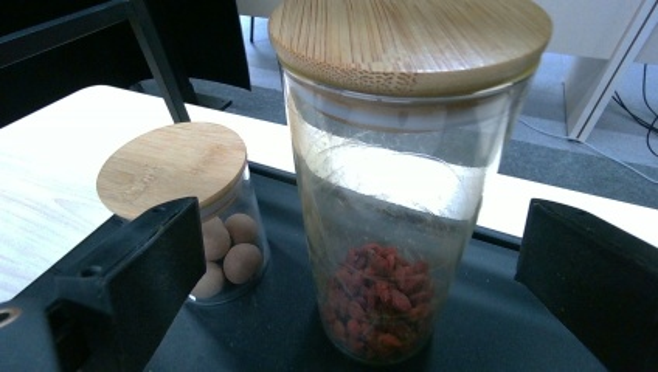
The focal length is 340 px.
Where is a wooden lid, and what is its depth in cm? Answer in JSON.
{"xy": [412, 48], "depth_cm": 6.9}
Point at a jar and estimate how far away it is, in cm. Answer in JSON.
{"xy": [183, 160], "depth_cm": 15.9}
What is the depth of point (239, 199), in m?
0.161
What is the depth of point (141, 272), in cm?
6.6
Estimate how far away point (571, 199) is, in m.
0.262
